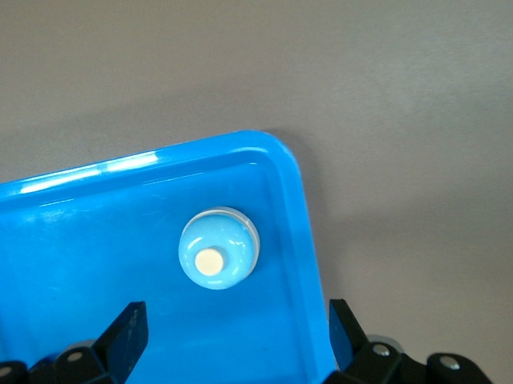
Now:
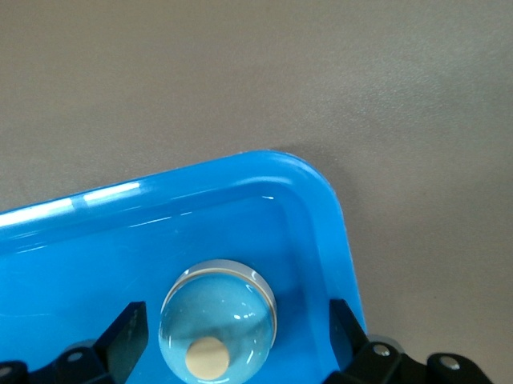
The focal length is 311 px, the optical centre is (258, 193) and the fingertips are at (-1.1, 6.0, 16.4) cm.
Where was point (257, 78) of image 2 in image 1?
[251, 81]
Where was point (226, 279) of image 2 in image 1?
[226, 217]
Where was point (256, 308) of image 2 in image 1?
[244, 239]
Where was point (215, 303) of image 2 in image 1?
[217, 230]
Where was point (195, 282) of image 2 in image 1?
[204, 217]
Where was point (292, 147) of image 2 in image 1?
[273, 130]
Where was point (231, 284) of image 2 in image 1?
[229, 221]
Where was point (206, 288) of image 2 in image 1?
[211, 221]
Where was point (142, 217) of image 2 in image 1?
[169, 174]
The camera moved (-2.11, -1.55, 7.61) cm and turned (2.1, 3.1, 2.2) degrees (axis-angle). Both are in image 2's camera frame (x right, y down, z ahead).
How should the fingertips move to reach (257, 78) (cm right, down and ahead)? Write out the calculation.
In image 1: (251, 81)
Lens distortion: small
Corrected for the turn = (251, 81) rotated by (-2.1, -3.1, -2.2) degrees = (230, 94)
Disparity in x = 230 - 257 = -27 px
Pixels from centre = 230 - 258 = -28 px
Depth = (focal length * move right - pixels from centre * move ahead) / disparity = (311 * (-2.11) - (-28) * 7.61) / (-27) = (-656.21 - (-213.08)) / (-27) = -443.13 / (-27) = 16.4 cm
Right of the camera = (x - centre x) * depth / focal length = (257 - 258) * 16.4 / 311 = -0.1 cm
Down from the camera = (y - centre y) * depth / focal length = (78 - 193) * 16.4 / 311 = -6.1 cm
Offset = (right, down, depth) - fingertips = (-0.1, -6.1, 16.4) - (-1.1, 6.0, 16.4) = (1.0, -12.1, 0.0) cm
Between the fingers? no
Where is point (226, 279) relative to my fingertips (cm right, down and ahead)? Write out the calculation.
In image 1: (226, 217)
Lens distortion: small
Corrected for the turn = (226, 217) rotated by (-2.1, -3.1, -2.2) degrees = (210, 230)
Disparity in y = 230 - 279 = -49 px
Pixels from centre = 230 - 193 = 37 px
Depth = (focal length * move down - pixels from centre * move ahead) / disparity = (311 * (-1.55) - 37 * 7.61) / (-49) = (-482.05 - 281.57) / (-49) = -763.62 / (-49) = 15.6 cm
Right of the camera = (x - centre x) * depth / focal length = (226 - 258) * 15.6 / 311 = -1.6 cm
Down from the camera = (y - centre y) * depth / focal length = (279 - 193) * 15.6 / 311 = 4.3 cm
Offset = (right, down, depth) - fingertips = (-1.6, 4.3, 15.6) - (-1.1, 6.0, 16.4) = (-0.5, -1.7, -0.8) cm
Between the fingers? maybe
